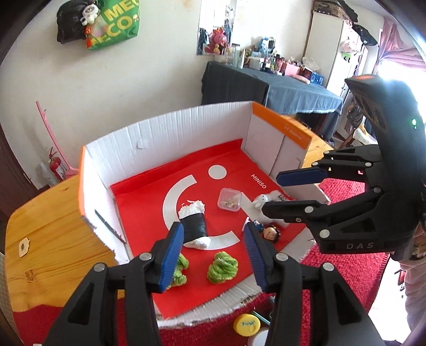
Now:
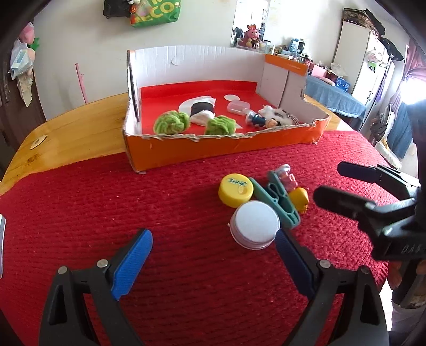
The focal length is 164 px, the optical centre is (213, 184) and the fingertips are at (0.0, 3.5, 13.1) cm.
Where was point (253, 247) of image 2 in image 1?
out of view
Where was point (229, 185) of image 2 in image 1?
[242, 327]
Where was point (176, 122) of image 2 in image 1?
[178, 275]
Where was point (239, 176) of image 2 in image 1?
[248, 317]
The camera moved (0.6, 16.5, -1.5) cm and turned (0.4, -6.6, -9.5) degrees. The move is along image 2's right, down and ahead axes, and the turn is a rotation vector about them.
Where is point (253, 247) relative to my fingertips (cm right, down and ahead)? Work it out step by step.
Match in image 1: out of view, so can't triangulate
Estimated depth ≈ 11.5 cm
Right of the camera ≈ 3.0 cm
Down from the camera ≈ 4.7 cm
From the fingertips = (right, down, depth) − fingertips = (3.0, 4.7, 11.5) − (0.0, 3.5, 13.1) = (3.0, 1.2, -1.6) cm
Between the fingers? maybe
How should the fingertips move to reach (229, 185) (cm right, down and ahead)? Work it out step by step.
Match in image 1: (242, 327)
Lens distortion: too large to triangulate
Estimated depth ≈ 14.2 cm
Right of the camera = (x − centre x) × depth ÷ focal length = (229 − 213) × 14.2 ÷ 164 = 1.4 cm
Down from the camera = (y − centre y) × depth ÷ focal length = (185 − 184) × 14.2 ÷ 164 = 0.1 cm
From the fingertips = (right, down, depth) − fingertips = (1.4, 0.1, 14.2) − (0.0, 3.5, 13.1) = (1.4, -3.4, 1.1) cm
Between the fingers? no
